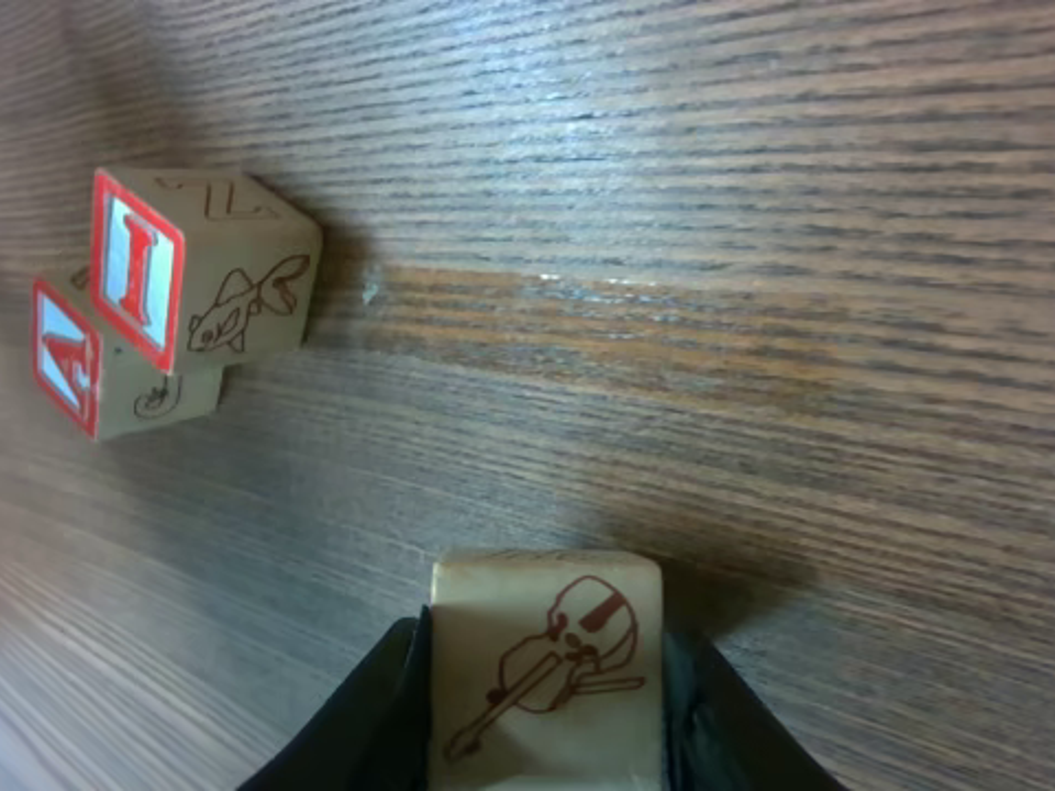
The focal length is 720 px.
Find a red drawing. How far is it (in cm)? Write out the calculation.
Pixel: (216, 328)
Endpoints: (192, 348), (306, 255)
Size in pixels = √((306 − 192)² + (348 − 255)²) = 147 px
True size ≈ 2.8 cm
Distance from the camera = focal length × true size ÷ size in pixels = 720 × 2.8 ÷ 147 = 13.7 cm
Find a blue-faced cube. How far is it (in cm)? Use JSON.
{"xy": [100, 381], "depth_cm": 15.0}
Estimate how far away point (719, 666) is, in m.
0.08
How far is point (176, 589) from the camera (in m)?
0.22
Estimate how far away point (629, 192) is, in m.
0.11
